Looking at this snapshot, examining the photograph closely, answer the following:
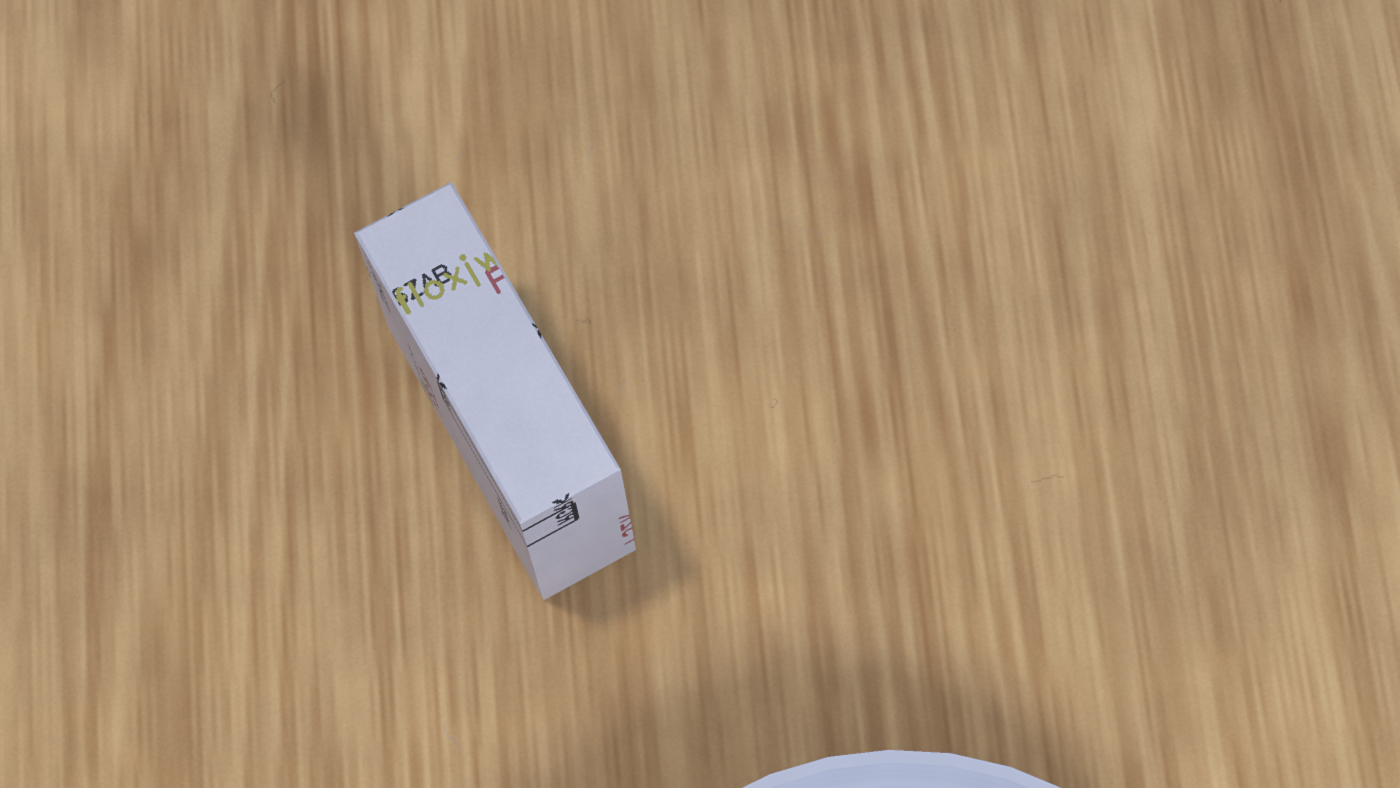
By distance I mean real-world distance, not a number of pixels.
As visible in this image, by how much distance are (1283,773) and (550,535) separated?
19.5cm

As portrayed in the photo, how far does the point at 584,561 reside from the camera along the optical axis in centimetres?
76.8

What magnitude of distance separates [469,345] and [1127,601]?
18.4cm

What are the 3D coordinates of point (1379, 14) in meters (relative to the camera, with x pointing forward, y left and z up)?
(0.829, -0.188, 0.105)

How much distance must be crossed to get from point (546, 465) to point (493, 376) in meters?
0.027

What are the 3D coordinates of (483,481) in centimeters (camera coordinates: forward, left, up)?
(76.3, 5.5, -2.2)

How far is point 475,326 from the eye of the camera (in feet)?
2.410

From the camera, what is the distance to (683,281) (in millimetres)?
809

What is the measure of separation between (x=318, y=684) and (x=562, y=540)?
8.0cm

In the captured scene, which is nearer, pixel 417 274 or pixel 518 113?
pixel 417 274

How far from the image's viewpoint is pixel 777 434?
793mm

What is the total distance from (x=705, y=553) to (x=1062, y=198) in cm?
13.9

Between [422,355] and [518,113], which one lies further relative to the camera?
[518,113]

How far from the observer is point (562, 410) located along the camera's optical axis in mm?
726

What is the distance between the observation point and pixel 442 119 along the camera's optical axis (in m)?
0.828

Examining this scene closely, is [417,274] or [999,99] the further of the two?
[999,99]

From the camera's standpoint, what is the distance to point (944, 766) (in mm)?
712

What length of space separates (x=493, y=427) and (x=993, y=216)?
0.166m

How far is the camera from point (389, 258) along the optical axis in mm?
742

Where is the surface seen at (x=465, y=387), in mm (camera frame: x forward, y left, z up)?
(729, 57, 2)

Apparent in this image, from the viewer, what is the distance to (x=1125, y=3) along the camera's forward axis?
833 millimetres
